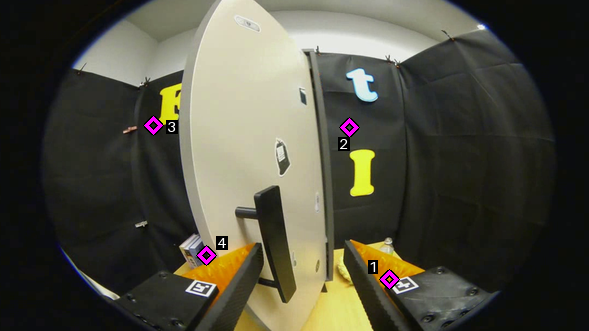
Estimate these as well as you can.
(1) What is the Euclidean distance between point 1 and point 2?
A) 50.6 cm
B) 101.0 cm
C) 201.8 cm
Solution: B)
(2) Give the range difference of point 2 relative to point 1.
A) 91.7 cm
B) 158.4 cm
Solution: A)
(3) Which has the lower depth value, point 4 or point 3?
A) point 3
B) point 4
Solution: B)
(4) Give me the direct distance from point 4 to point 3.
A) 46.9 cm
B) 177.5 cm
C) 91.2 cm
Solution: C)
